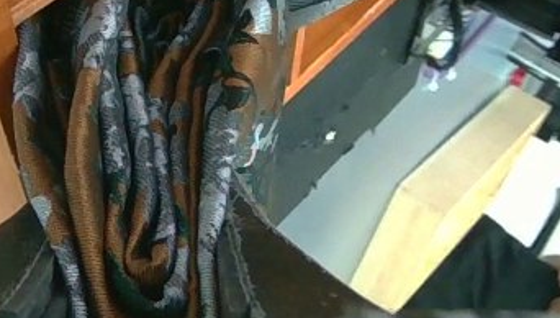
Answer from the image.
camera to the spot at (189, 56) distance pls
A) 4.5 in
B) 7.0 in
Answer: A
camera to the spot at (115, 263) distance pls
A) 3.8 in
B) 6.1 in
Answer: A
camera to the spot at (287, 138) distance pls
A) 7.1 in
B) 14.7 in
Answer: B
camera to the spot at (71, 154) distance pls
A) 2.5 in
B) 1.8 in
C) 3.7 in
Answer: C
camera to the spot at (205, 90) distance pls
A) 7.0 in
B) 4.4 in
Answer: B
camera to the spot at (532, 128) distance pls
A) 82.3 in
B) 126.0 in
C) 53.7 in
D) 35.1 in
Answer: D
